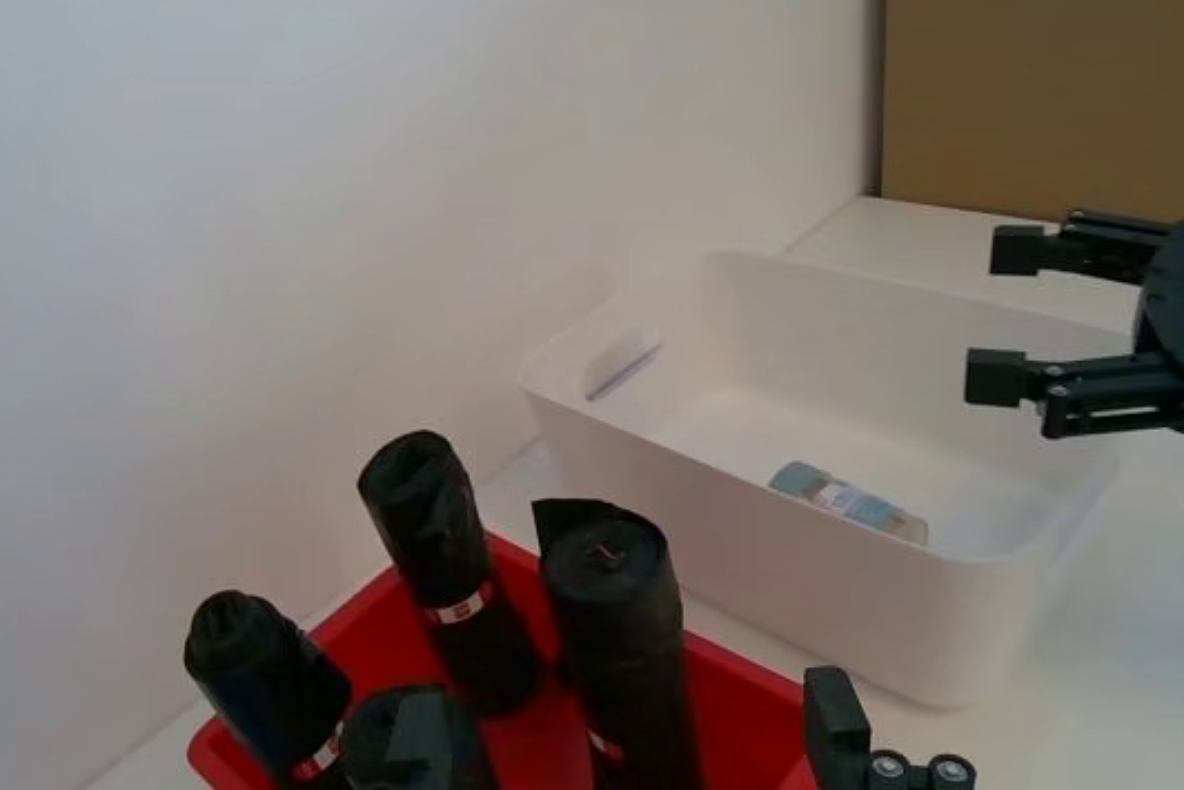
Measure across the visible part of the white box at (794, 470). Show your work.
Physical span ≈ 21.9 cm
Opposite edges: (730, 610), (882, 280)
Span in the image = sqrt((882 - 730)^2 + (610 - 280)^2) = 363 px
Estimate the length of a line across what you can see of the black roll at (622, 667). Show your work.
Physical span ≈ 4.2 cm
Opposite edges: (572, 680), (682, 653)
Span in the image = sqrt((682 - 572)^2 + (680 - 653)^2) = 113 px
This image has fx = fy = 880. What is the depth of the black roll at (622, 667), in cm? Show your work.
Distance = focal length * physical span / span in the image = 880 * 4.2 / 113 = 32.7 cm
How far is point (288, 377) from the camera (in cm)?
49.4
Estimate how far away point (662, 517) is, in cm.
47.6
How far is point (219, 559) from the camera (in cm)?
49.5
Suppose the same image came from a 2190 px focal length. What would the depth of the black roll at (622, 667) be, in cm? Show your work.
Distance = focal length * physical span / span in the image = 2190 * 4.2 / 113 = 81.4 cm
